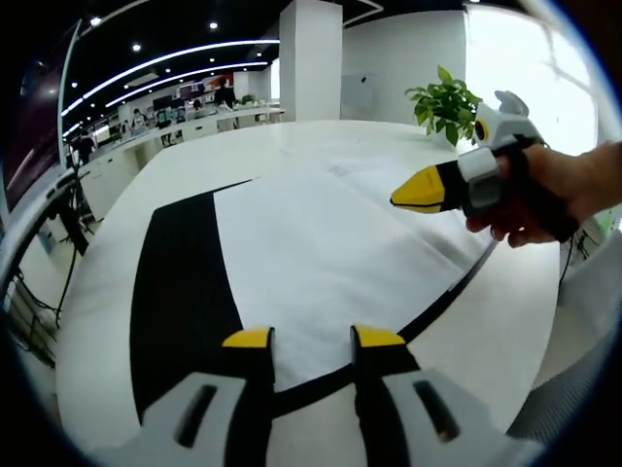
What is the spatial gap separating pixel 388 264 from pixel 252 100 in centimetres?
579.5

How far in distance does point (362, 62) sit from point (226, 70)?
4571 millimetres

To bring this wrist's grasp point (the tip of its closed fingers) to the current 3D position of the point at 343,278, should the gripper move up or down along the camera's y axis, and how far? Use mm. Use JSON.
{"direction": "up", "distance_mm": 22}

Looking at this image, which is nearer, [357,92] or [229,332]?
[229,332]

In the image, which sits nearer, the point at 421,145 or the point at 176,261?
the point at 176,261

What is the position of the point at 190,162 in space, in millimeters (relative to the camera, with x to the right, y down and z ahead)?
(-336, -193, 462)

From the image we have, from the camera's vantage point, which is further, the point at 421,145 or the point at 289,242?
the point at 421,145

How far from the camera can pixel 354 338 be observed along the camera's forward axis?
0.10 meters

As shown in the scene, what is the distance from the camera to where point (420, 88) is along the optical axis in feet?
2.22

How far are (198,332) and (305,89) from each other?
2965mm

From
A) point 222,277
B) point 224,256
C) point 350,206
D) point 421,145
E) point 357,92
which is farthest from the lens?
point 357,92

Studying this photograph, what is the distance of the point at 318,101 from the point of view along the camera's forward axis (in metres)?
2.48

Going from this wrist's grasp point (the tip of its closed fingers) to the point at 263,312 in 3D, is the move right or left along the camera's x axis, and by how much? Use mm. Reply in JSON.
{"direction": "left", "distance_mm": 40}

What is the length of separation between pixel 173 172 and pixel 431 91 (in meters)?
1.02

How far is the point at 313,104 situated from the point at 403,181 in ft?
9.08

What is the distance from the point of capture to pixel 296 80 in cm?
215.0

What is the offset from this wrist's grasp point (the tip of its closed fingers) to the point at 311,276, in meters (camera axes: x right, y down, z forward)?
(-0.005, -0.023, 0.051)

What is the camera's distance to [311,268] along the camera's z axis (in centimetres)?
17.5

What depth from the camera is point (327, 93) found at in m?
2.45

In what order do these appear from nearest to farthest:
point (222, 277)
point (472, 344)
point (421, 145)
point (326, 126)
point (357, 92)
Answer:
point (472, 344), point (222, 277), point (421, 145), point (326, 126), point (357, 92)

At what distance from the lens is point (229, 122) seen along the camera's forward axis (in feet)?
12.48

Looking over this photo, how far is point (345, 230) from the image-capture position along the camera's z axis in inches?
8.41

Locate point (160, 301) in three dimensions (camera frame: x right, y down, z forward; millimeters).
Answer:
(-138, 61, 140)

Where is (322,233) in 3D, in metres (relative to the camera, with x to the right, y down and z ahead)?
(0.009, 0.000, 0.210)

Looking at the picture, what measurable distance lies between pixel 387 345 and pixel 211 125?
2364mm

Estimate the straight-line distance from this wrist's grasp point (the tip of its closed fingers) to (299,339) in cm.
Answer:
1.9

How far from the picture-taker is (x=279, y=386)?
0.322 ft
